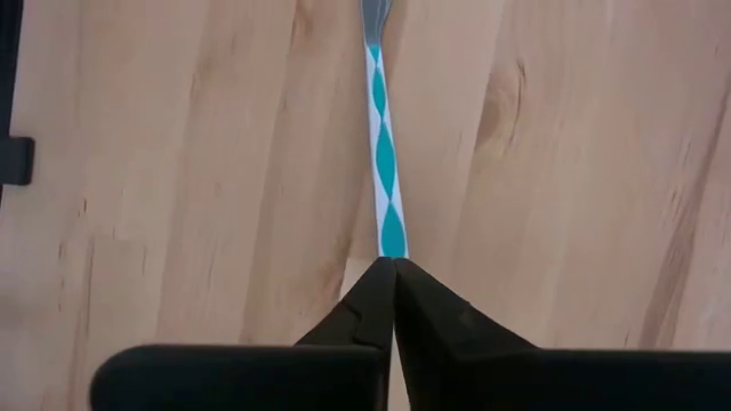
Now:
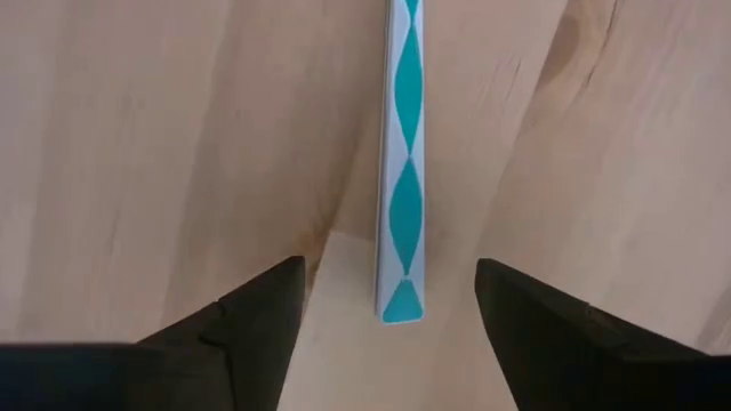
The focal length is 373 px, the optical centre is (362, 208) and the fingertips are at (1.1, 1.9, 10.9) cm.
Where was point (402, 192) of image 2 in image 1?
[389, 225]
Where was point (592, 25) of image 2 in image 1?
[506, 104]
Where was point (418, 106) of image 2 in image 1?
[393, 169]
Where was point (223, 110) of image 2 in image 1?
[274, 184]
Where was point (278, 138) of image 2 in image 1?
[308, 200]
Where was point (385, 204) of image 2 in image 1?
[378, 233]
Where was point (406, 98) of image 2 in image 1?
[383, 167]
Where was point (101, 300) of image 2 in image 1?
[204, 314]
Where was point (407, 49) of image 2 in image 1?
[380, 137]
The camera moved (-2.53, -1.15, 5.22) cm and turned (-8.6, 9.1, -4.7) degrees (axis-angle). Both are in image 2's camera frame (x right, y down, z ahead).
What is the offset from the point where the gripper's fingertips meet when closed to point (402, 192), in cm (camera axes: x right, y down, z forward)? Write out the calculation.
Same point in image 1: (389, 225)
Lens distortion: small
Corrected for the turn = (389, 225) rotated by (8.6, -9.1, 4.7) degrees = (330, 169)
Disparity in x = 330 - 402 = -72 px
Pixels from centre = 330 - 362 = -32 px
Depth = (focal length * move right - pixels from centre * move ahead) / disparity = (373 * (-2.53) - (-32) * 5.22) / (-72) = (-943.69 - (-167.04)) / (-72) = -776.65 / (-72) = 10.8 cm
Right of the camera = (x - centre x) * depth / focal length = (402 - 362) * 10.8 / 373 = 1.2 cm
Down from the camera = (y - centre y) * depth / focal length = (192 - 208) * 10.8 / 373 = -0.5 cm
Offset = (right, down, depth) - fingertips = (1.2, -0.5, 10.8) - (1.1, 1.9, 10.9) = (0.1, -2.4, -0.1) cm
If I closed now, would that point be between the fingertips? no
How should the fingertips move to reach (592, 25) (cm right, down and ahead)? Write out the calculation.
Same point in image 1: (506, 104)
Lens distortion: small
Corrected for the turn = (506, 104) rotated by (8.6, -9.1, 4.7) degrees = (457, 58)
Disparity in x = 457 - 592 = -135 px
Pixels from centre = 457 - 362 = 95 px
Depth = (focal length * move right - pixels from centre * move ahead) / disparity = (373 * (-2.53) - 95 * 5.22) / (-135) = (-943.69 - 495.9) / (-135) = -1439.59 / (-135) = 10.7 cm
Right of the camera = (x - centre x) * depth / focal length = (592 - 362) * 10.7 / 373 = 6.6 cm
Down from the camera = (y - centre y) * depth / focal length = (25 - 208) * 10.7 / 373 = -5.2 cm
Offset = (right, down, depth) - fingertips = (6.6, -5.2, 10.7) - (1.1, 1.9, 10.9) = (5.5, -7.1, -0.2) cm
If I closed now, would that point be between the fingertips? no
